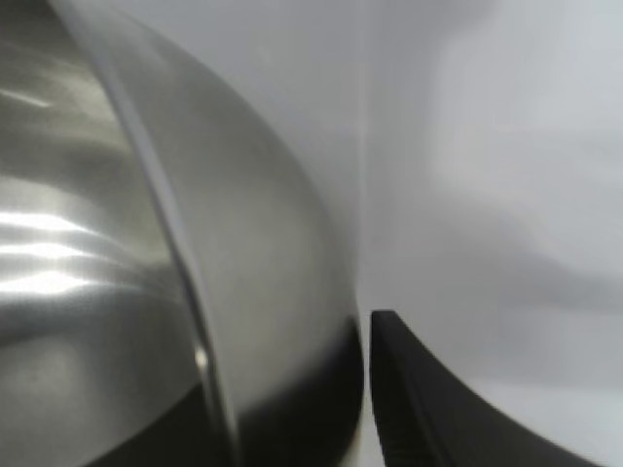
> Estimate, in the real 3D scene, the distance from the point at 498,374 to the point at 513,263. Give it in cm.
3.3 cm
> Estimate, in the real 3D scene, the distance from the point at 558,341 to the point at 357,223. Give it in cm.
6.6 cm
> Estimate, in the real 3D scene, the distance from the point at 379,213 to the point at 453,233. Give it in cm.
2.4 cm
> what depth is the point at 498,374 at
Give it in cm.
14.5 cm
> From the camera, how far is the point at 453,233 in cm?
14.8 cm
